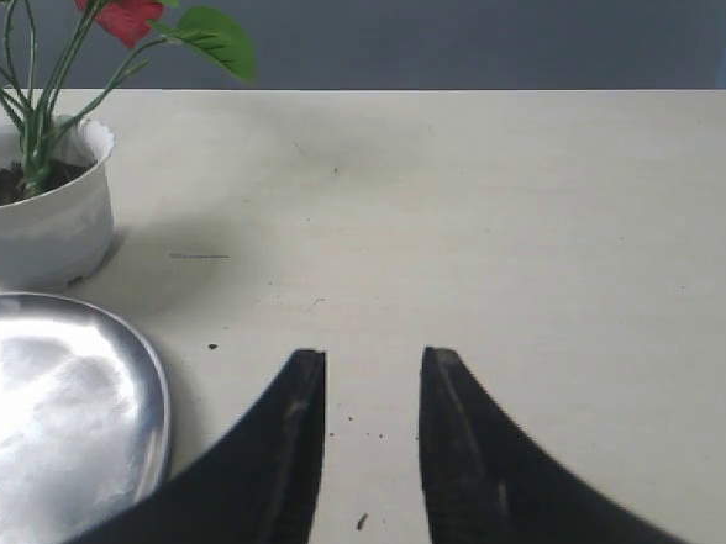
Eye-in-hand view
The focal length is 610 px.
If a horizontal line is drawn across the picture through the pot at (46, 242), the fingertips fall below it.
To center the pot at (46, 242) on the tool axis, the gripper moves 7.9 inches left and 2.7 inches down.
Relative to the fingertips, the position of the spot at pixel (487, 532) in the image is lower.
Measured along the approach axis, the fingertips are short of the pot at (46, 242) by 10.0 inches.
